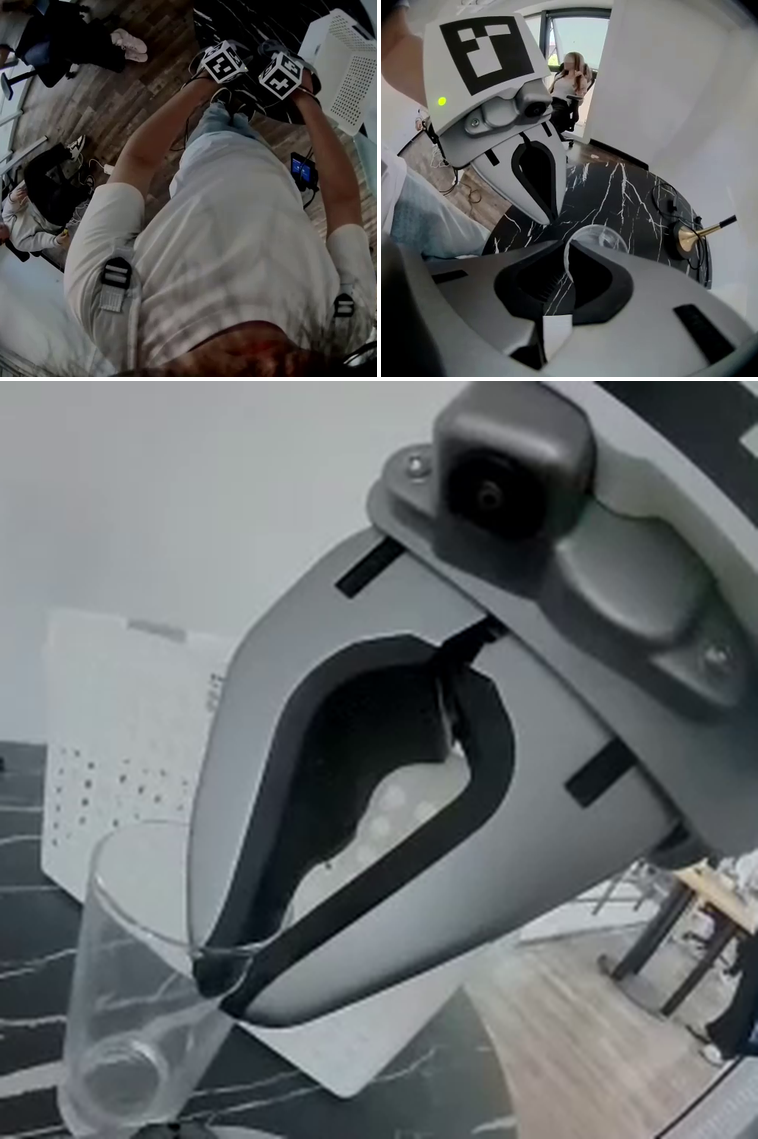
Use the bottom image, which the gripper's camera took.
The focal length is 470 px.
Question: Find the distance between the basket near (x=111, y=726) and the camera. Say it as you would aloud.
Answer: eleven inches

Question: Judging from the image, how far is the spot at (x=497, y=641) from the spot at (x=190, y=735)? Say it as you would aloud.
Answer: seven inches

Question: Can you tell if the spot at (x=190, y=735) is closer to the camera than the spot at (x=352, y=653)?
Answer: no

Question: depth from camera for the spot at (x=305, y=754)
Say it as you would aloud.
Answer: five inches

